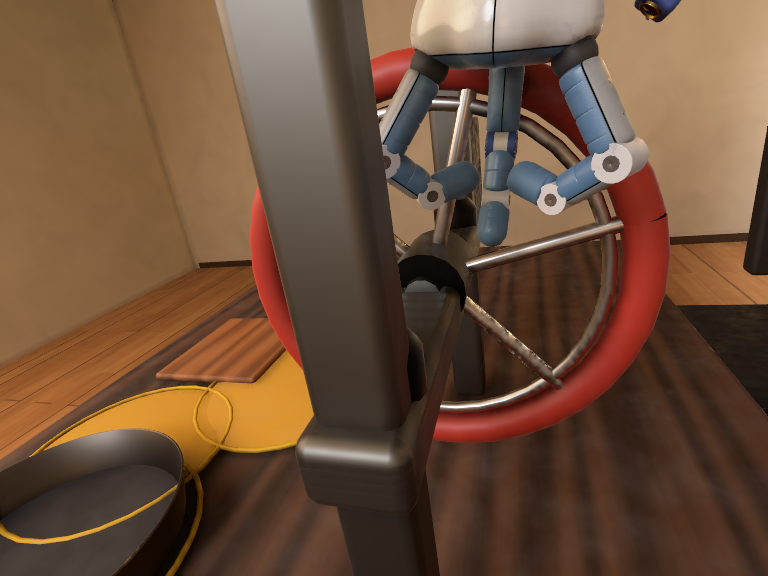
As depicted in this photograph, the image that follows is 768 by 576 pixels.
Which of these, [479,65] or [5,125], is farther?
[5,125]

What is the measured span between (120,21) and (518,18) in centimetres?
467.1

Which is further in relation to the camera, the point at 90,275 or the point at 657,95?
the point at 90,275

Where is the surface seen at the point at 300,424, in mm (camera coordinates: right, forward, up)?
(-108, 540, -177)

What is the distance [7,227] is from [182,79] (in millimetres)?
1816

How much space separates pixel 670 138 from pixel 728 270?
967 mm

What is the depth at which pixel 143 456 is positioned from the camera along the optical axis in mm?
508

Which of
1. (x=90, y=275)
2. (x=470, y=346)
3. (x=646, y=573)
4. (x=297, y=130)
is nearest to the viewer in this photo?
(x=297, y=130)

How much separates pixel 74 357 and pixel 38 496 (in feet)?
8.929

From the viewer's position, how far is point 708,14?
2.533 m

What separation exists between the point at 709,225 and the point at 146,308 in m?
4.310

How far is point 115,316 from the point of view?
331.6 centimetres

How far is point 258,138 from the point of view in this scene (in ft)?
0.434

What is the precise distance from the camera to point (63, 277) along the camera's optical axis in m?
3.096

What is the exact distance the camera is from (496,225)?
0.825ft

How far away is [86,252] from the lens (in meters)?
3.266

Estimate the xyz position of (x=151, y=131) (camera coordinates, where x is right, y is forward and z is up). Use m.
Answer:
(-2.168, 3.882, 1.459)

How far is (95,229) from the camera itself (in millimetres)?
3341

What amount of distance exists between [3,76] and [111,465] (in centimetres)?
353.6

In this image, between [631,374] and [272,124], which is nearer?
[272,124]

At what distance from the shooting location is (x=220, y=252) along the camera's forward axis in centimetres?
422.2

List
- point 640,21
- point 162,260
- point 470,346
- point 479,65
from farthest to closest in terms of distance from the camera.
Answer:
point 162,260 → point 640,21 → point 470,346 → point 479,65

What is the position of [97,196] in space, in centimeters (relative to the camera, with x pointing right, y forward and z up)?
(-231.5, 336.4, 73.9)
